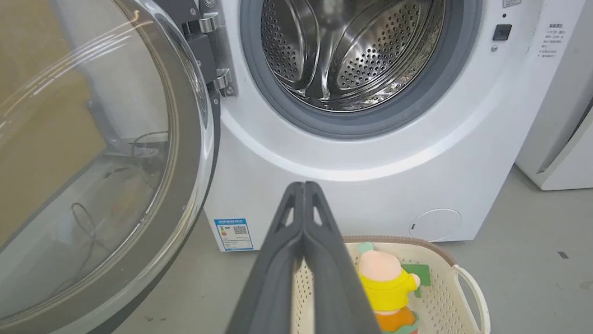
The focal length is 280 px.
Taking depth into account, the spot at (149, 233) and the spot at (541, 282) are 76.2 centimetres apart.
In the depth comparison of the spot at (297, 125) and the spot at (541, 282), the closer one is the spot at (297, 125).
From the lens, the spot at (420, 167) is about 49.3 centimetres away.
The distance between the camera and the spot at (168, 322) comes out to 56.2 centimetres.
